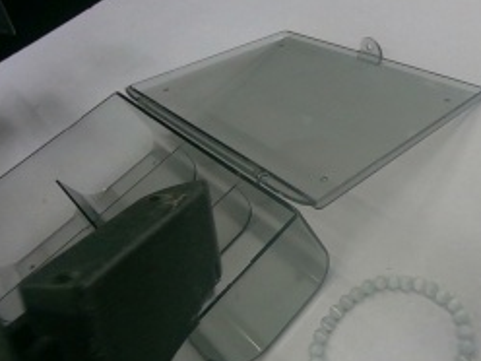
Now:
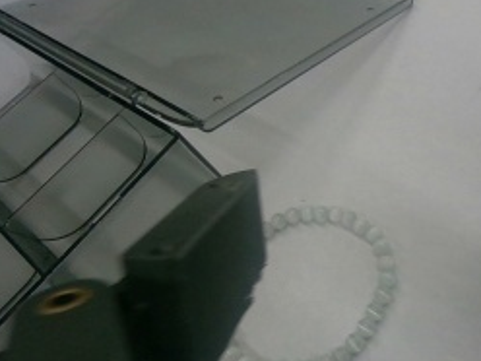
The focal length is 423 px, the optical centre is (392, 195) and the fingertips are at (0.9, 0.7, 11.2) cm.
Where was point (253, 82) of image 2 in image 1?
[355, 166]
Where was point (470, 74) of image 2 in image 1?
out of view
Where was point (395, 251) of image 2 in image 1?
[473, 320]
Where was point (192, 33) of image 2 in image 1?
[294, 116]
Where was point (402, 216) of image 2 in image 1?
[479, 289]
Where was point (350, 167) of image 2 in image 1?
[431, 242]
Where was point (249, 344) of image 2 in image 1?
out of view
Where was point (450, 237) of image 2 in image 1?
out of view
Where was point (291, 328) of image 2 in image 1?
out of view
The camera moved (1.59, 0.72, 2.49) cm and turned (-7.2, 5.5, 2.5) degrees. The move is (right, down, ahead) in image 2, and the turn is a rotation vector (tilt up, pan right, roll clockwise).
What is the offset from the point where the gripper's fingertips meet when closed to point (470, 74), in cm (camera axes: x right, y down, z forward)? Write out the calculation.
Same point in image 1: out of view, so can't triangulate
Depth ≈ 17.7 cm
Right of the camera = (x - centre x) * depth / focal length = (470 - 392) * 17.7 / 423 = 3.3 cm
Down from the camera = (y - centre y) * depth / focal length = (74 - 195) * 17.7 / 423 = -5.1 cm
From the fingertips = (right, down, depth) - fingertips = (3.3, -5.1, 17.7) - (0.9, 0.7, 11.2) = (2.4, -5.8, 6.5) cm
Between the fingers? no
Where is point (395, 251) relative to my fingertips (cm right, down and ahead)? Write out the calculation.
Same point in image 1: (473, 320)
Lens distortion: small
With the camera's turn undone = (473, 320) rotated by (7.2, -5.5, -2.5) degrees = (434, 260)
Parallax in x = 434 - 395 = 39 px
Pixels from centre = 434 - 392 = 42 px
Depth = (focal length * move right - pixels from centre * move ahead) / parallax = (423 * 1.59 - 42 * 2.49) / 39 = (672.57 - 104.58) / 39 = 567.99 / 39 = 14.6 cm
Right of the camera = (x - centre x) * depth / focal length = (395 - 392) * 14.6 / 423 = 0.1 cm
Down from the camera = (y - centre y) * depth / focal length = (251 - 195) * 14.6 / 423 = 1.9 cm
From the fingertips = (right, down, depth) - fingertips = (0.1, 1.9, 14.6) - (0.9, 0.7, 11.2) = (-0.8, 1.2, 3.4) cm
Between the fingers? no
